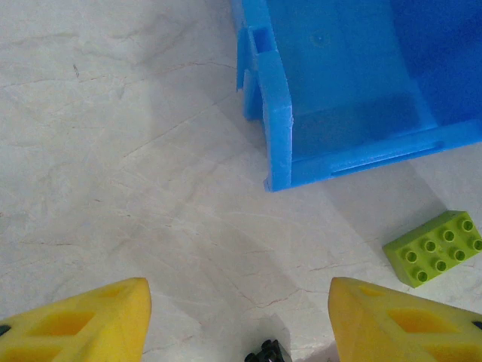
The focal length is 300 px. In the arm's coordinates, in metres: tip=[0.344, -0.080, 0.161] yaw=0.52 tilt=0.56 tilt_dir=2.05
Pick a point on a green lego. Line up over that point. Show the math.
Green lego: pixel (446, 240)
Where the gripper would land: (232, 246)
Offset right in the picture ≈ 0.156 m
Offset up in the picture ≈ 0.004 m
Picture right, in the arm's axes = (cos(yaw), sin(yaw)) = (cos(0.52), sin(0.52)) = (0.868, 0.497)
Picture up, in the arm's axes = (-sin(yaw), cos(yaw)) = (-0.497, 0.868)
Move = offset right · picture right + offset up · picture up = 0.156 · (0.868, 0.497) + 0.004 · (-0.497, 0.868) = (0.133, 0.081) m
New position = tip + move = (0.344, -0.080) + (0.133, 0.081) = (0.477, 0.001) m
Length of the move = √(0.133² + 0.081²) = 0.156 m
Lined up to begin with (within 0.02 m)? 0.156 ≥ 0.02, so no
